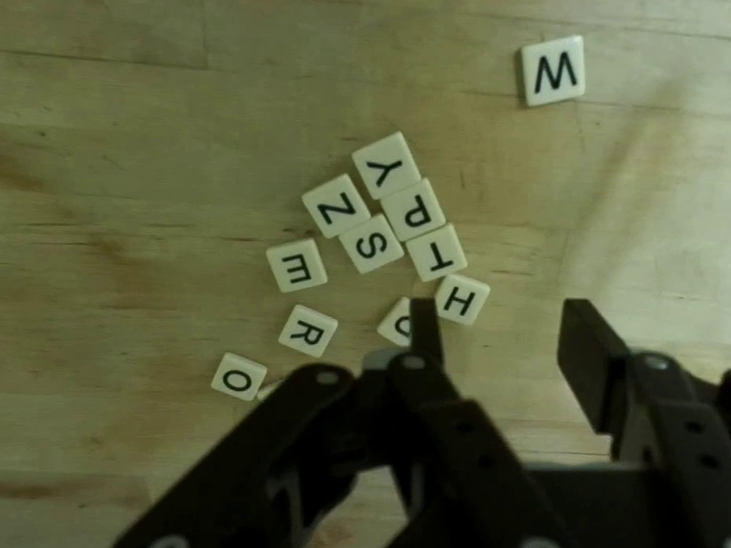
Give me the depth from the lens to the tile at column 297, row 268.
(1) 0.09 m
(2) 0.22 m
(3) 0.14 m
(2)
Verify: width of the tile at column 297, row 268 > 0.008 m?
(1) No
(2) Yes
(2)
